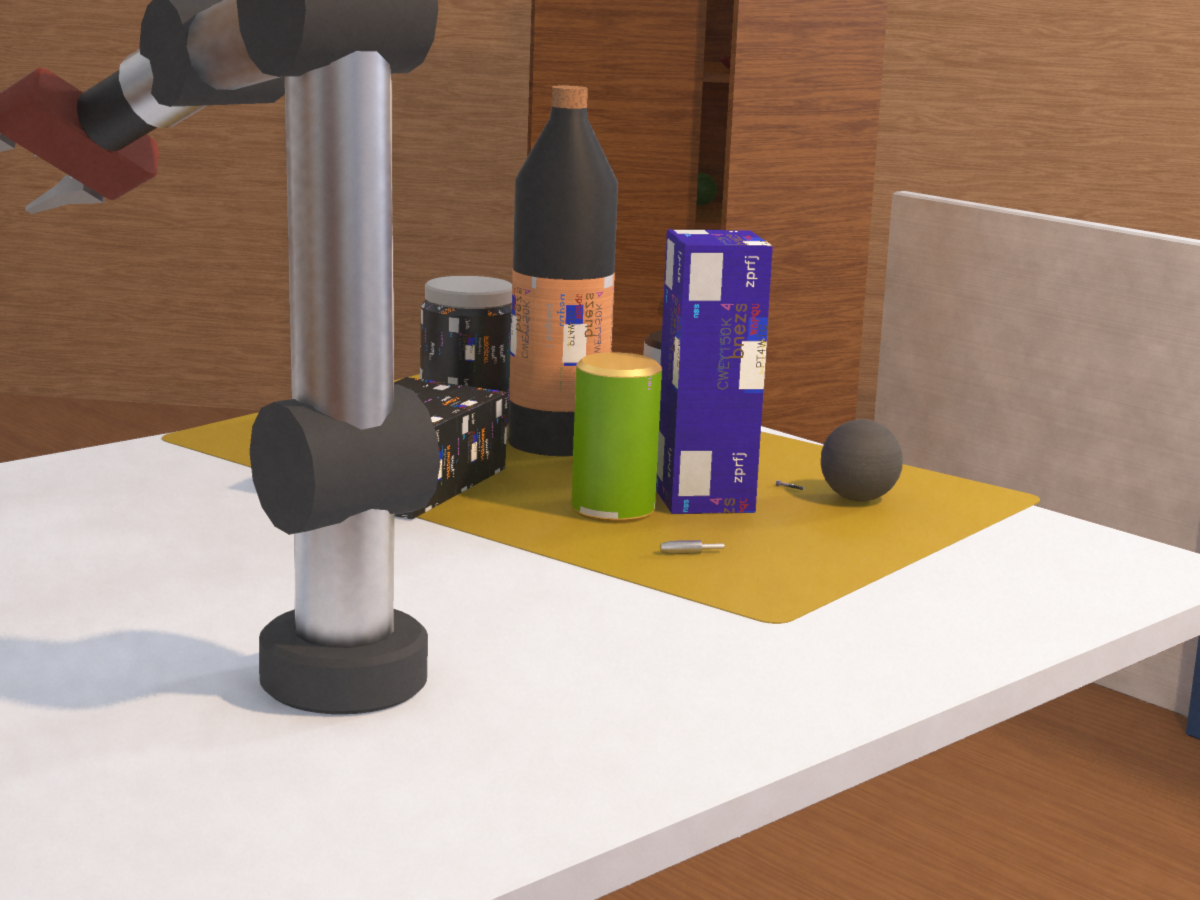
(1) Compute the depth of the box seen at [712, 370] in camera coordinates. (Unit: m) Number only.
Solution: 1.50
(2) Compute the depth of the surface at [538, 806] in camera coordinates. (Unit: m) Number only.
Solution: 1.03
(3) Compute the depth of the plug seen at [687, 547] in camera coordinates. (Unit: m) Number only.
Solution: 1.43
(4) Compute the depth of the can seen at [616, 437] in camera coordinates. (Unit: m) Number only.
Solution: 1.47
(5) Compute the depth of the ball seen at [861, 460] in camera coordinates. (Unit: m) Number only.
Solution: 1.54
